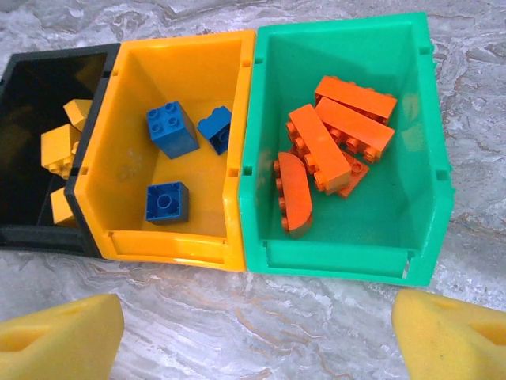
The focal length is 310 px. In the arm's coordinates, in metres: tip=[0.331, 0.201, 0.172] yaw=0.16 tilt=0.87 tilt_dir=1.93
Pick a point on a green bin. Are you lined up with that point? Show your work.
Green bin: pixel (348, 262)
Where the gripper would land if it went straight down: (304, 317)
Gap right in the image ≈ 0.036 m
Gap up in the image ≈ 0.032 m
Image right, in the arm's axes = (cos(yaw), sin(yaw)) = (cos(0.16), sin(0.16)) = (0.987, 0.159)
Image up, in the arm's axes = (-sin(yaw), cos(yaw)) = (-0.159, 0.987)
Move = gap right × image right + gap up × image up = 0.036 × (0.987, 0.159) + 0.032 × (-0.159, 0.987) = (0.030, 0.037) m
Goal = tip + move = (0.331, 0.201) + (0.030, 0.037) = (0.361, 0.238) m
Distance to move = √(0.030² + 0.037²) = 0.048 m
Lined up (within 0.02 m)? 0.048 ≥ 0.02, so no
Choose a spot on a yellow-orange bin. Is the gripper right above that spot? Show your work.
Yellow-orange bin: pixel (167, 246)
Where the gripper would land if it went straight down: (304, 317)
Gap right in the image ≈ -0.093 m
Gap up in the image ≈ 0.050 m
Image right, in the arm's axes = (cos(yaw), sin(yaw)) = (cos(0.16), sin(0.16)) = (0.987, 0.159)
Image up, in the arm's axes = (-sin(yaw), cos(yaw)) = (-0.159, 0.987)
Move = gap right × image right + gap up × image up = -0.093 × (0.987, 0.159) + 0.050 × (-0.159, 0.987) = (-0.100, 0.035) m
Goal = tip + move = (0.331, 0.201) + (-0.100, 0.035) = (0.231, 0.236) m
Distance to move = √((-0.100)² + 0.035²) = 0.106 m
Lined up (within 0.02 m)? 0.106 ≥ 0.02, so no
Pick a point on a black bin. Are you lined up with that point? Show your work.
Black bin: pixel (32, 238)
Where the gripper would land if it went straight down: (304, 317)
Gap right in the image ≈ -0.223 m
Gap up in the image ≈ 0.065 m
Image right, in the arm's axes = (cos(yaw), sin(yaw)) = (cos(0.16), sin(0.16)) = (0.987, 0.159)
Image up, in the arm's axes = (-sin(yaw), cos(yaw)) = (-0.159, 0.987)
Move = gap right × image right + gap up × image up = -0.223 × (0.987, 0.159) + 0.065 × (-0.159, 0.987) = (-0.230, 0.029) m
Goal = tip + move = (0.331, 0.201) + (-0.230, 0.029) = (0.101, 0.230) m
Distance to move = √((-0.230)² + 0.029²) = 0.232 m
Lined up (within 0.02 m)? 0.232 ≥ 0.02, so no
